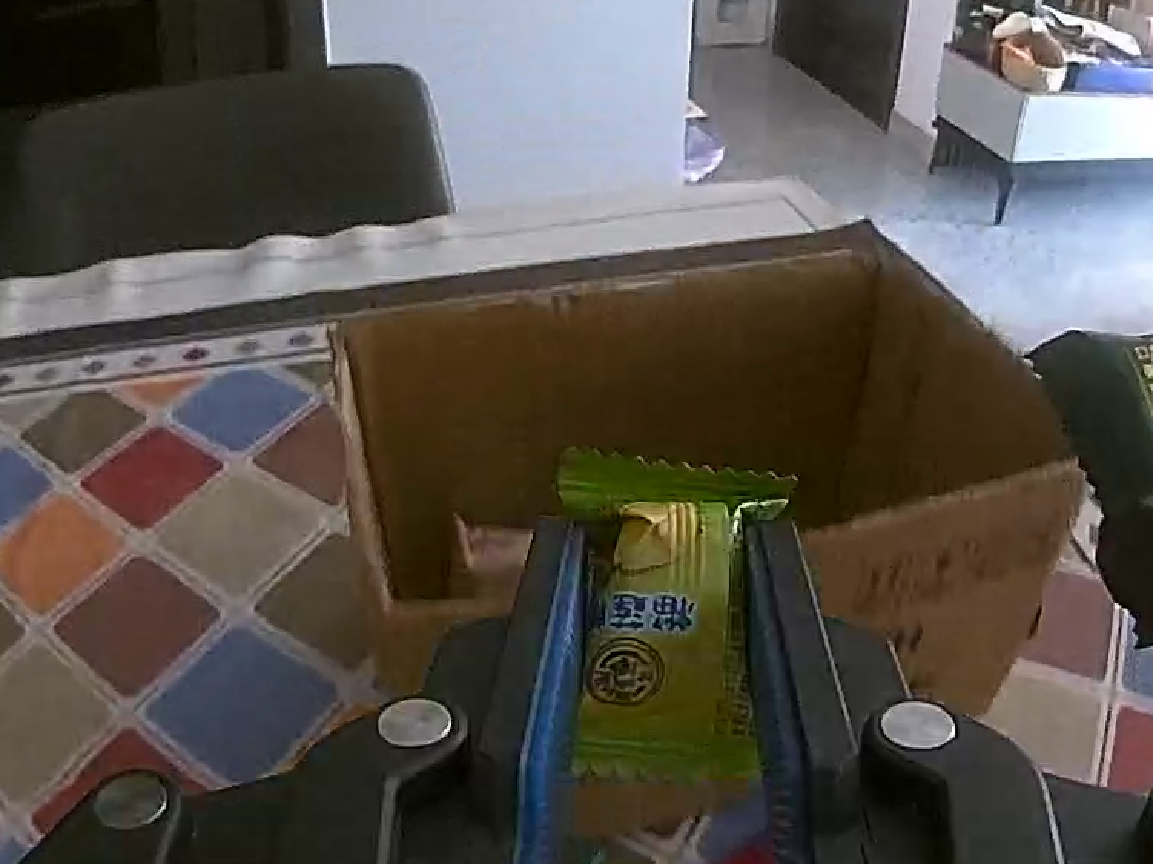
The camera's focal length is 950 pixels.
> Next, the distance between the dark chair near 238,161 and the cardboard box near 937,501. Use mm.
634 millimetres
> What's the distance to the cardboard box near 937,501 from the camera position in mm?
261 millimetres
